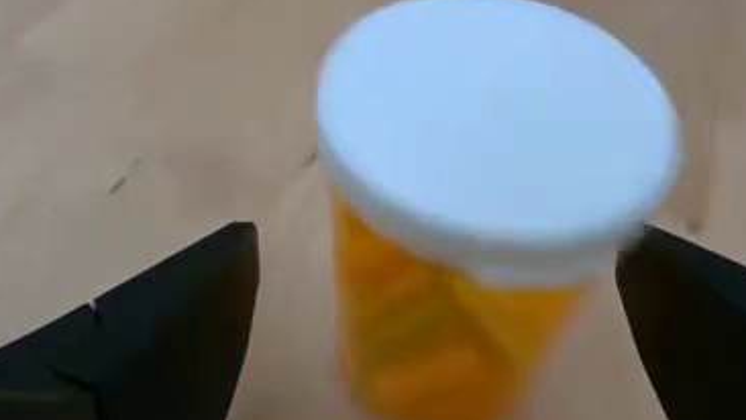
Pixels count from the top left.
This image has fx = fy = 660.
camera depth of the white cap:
7.8 cm
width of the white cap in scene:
4.3 cm
